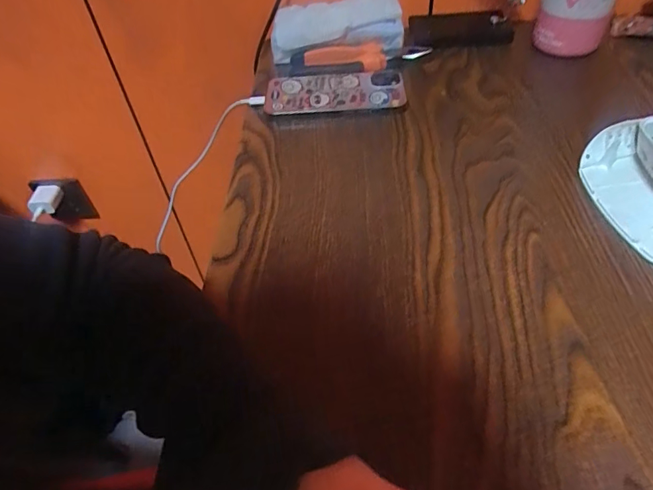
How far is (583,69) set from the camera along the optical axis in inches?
18.54

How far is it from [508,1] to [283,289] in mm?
401

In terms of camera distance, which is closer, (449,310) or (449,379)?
(449,379)

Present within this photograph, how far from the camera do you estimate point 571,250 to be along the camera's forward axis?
320 millimetres

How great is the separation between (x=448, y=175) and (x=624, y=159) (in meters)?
0.138

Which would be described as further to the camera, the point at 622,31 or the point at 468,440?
the point at 622,31

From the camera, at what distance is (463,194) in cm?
36.1

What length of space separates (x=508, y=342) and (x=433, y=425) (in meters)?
0.071

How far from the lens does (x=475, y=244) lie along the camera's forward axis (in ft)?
1.084

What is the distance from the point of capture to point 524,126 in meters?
0.417

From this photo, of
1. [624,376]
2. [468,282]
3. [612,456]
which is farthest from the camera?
[468,282]

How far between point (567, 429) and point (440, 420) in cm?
6.5

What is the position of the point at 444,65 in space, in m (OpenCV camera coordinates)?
(0.121, -0.185, 0.477)

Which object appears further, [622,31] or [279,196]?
[622,31]

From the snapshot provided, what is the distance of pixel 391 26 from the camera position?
0.462m

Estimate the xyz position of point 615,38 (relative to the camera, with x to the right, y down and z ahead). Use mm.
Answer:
(303, -217, 486)

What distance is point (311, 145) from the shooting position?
1.353ft

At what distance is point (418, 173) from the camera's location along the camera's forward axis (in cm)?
38.2

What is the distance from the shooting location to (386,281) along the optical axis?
1.030 ft

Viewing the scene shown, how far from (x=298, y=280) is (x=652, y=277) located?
234 mm

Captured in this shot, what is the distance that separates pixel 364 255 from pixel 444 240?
0.194 feet

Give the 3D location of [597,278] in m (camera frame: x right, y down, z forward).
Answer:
(0.178, 0.022, 0.304)

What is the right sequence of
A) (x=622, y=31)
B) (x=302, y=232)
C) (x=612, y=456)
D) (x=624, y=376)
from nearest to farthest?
(x=612, y=456), (x=624, y=376), (x=302, y=232), (x=622, y=31)
